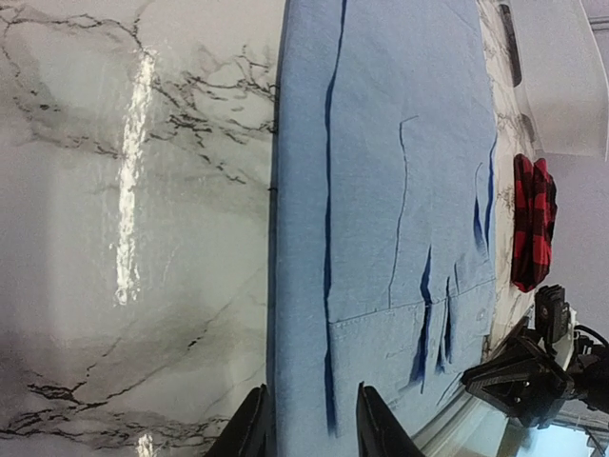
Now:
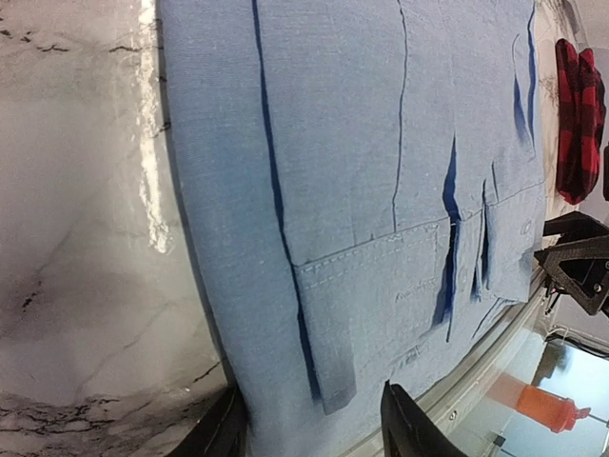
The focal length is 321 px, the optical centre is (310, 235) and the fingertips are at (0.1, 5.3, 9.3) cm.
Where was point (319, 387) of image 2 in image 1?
[334, 412]
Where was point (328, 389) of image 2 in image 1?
[340, 415]
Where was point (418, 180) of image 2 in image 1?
[405, 274]
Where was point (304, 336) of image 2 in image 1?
[329, 373]
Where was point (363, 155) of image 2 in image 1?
[375, 255]
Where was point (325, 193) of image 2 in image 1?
[354, 278]
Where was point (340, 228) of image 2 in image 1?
[358, 302]
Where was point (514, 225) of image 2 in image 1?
[471, 312]
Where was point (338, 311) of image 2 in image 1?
[352, 358]
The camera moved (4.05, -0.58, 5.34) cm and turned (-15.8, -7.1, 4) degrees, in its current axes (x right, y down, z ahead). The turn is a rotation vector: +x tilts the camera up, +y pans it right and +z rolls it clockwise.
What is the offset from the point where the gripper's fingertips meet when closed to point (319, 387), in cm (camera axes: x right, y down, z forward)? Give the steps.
Match in image 1: (334, 412)
Lens distortion: too large to triangulate
Depth ≈ 11.3 cm
Right of the camera ≈ 0.3 cm
Down from the camera ≈ 5.8 cm
Offset = (right, down, depth) - fingertips = (0.3, 5.8, 11.3) - (0.1, 5.3, 9.3) = (0.2, 0.5, 2.0) cm
Is that point where the fingertips would close? no
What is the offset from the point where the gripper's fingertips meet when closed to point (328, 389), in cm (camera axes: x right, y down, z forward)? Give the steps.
Match in image 1: (340, 415)
Lens distortion: too large to triangulate
Depth ≈ 11.5 cm
Right of the camera ≈ 0.7 cm
Down from the camera ≈ 6.0 cm
Offset = (right, down, depth) - fingertips = (0.7, 6.0, 11.5) - (0.1, 5.3, 9.3) = (0.6, 0.7, 2.2) cm
Is that point where the fingertips would close? no
